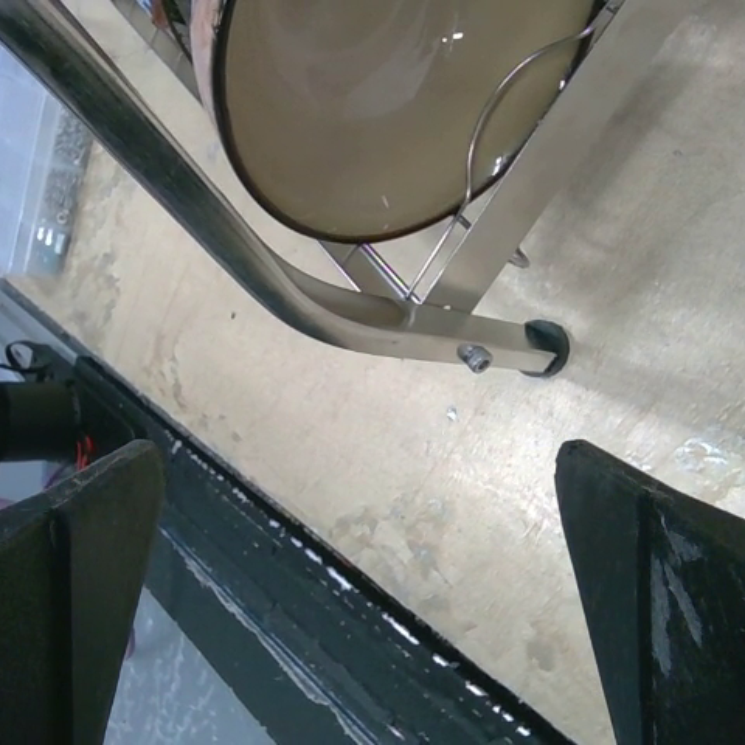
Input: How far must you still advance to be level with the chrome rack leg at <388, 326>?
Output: 0.050m.
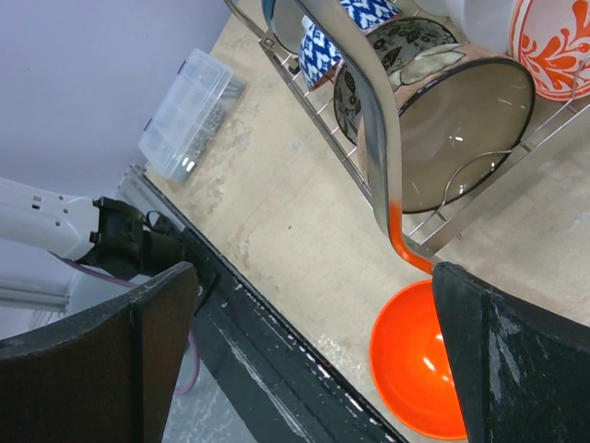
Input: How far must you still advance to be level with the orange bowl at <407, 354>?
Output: 0.042m.
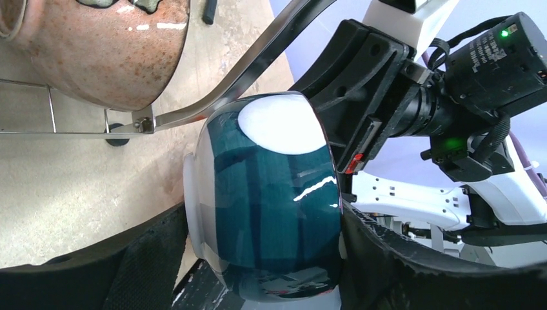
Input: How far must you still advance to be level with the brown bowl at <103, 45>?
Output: 0.061m.
